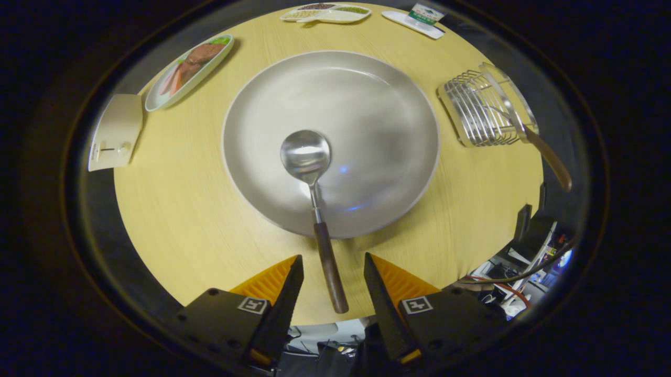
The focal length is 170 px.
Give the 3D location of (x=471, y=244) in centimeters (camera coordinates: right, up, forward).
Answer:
(18.9, -8.1, 18.3)

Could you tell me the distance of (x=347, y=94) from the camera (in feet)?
0.476

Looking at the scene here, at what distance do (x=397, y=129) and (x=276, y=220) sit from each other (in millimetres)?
150

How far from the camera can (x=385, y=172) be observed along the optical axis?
158 mm

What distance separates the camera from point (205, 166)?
5.96 inches

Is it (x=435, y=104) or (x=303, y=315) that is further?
(x=303, y=315)

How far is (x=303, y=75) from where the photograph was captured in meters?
0.134

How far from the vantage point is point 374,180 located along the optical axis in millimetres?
158

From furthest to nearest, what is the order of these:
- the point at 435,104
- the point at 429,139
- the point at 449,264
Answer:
the point at 449,264 → the point at 435,104 → the point at 429,139

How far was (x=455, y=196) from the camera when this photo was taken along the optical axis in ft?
0.586

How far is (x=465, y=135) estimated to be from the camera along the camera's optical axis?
0.144 meters

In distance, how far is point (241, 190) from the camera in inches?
5.14

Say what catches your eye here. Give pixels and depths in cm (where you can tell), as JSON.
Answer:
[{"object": "grey plate", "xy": [388, 104], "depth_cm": 14.8}, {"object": "fork", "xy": [545, 152]}, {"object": "wire holder", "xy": [479, 110]}, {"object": "tabletop", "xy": [178, 219]}, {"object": "spoon", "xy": [314, 199], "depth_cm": 14.4}]

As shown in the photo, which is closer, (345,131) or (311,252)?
(345,131)

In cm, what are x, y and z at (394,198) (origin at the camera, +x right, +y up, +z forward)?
(5.1, -0.4, 15.3)

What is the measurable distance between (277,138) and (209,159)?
90mm

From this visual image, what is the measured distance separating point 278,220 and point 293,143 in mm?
79

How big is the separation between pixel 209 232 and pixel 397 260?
232mm
